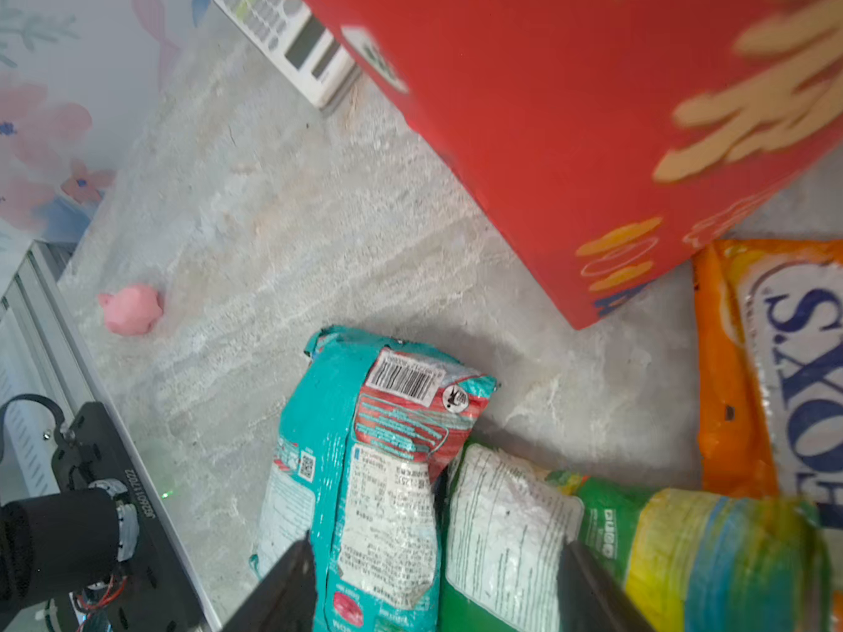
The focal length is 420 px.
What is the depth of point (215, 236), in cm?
32.3
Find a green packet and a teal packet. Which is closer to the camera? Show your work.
Green packet: pixel (717, 565), depth ≈ 13.2 cm
Teal packet: pixel (387, 404), depth ≈ 19.3 cm
Comparison: 13.2 < 19.3
Closer to the camera: green packet
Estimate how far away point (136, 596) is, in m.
0.295
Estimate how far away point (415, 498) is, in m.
0.181
